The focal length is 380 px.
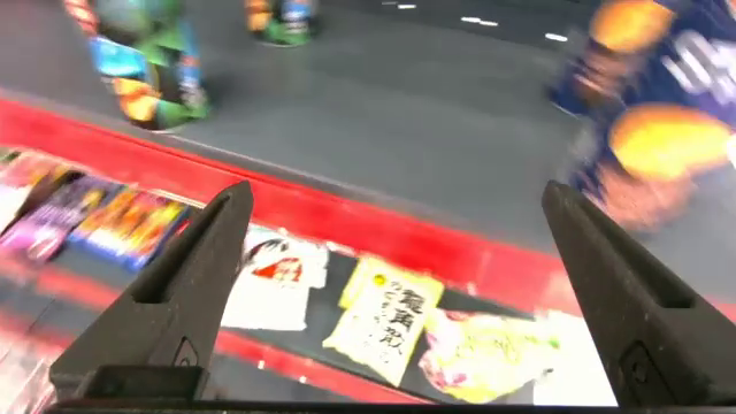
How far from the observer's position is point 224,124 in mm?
295

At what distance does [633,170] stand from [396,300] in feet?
1.582

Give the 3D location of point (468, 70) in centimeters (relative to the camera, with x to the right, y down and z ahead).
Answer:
(9.8, -13.9, 37.8)

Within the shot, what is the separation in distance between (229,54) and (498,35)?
0.297 metres

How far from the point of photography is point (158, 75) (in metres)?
0.250

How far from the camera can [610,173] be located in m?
0.212

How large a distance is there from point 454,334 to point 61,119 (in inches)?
17.90

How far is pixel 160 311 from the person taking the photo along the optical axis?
0.255 ft

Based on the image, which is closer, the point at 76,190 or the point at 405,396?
the point at 405,396

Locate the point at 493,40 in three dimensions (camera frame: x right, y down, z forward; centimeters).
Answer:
(14.0, -19.2, 42.7)

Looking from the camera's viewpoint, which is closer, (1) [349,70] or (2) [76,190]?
(1) [349,70]

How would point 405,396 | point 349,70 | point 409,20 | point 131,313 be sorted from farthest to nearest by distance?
point 405,396
point 409,20
point 349,70
point 131,313

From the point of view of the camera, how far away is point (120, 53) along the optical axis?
23.2cm

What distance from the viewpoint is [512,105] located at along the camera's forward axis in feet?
1.120

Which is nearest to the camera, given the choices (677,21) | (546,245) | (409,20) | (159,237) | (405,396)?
(677,21)

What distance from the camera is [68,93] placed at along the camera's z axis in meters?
0.310

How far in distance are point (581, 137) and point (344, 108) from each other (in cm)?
19.9

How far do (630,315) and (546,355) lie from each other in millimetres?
451

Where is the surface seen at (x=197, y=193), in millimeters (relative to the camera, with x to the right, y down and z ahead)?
(-130, -12, 284)

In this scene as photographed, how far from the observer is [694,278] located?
23.2 cm

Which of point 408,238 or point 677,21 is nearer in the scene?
point 677,21

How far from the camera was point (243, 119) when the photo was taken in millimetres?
301

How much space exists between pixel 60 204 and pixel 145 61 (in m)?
0.675
